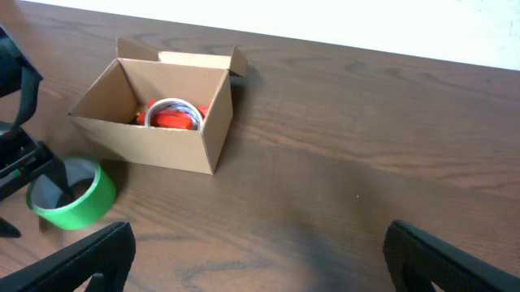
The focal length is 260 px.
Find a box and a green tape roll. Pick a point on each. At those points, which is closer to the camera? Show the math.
Box: at (147, 75), depth ≈ 44.8 cm
Green tape roll: at (73, 216), depth ≈ 32.8 cm
Depths: 32.8 < 44.8
Answer: green tape roll
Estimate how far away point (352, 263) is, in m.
0.321
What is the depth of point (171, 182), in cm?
39.6
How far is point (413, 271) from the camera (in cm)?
7.5
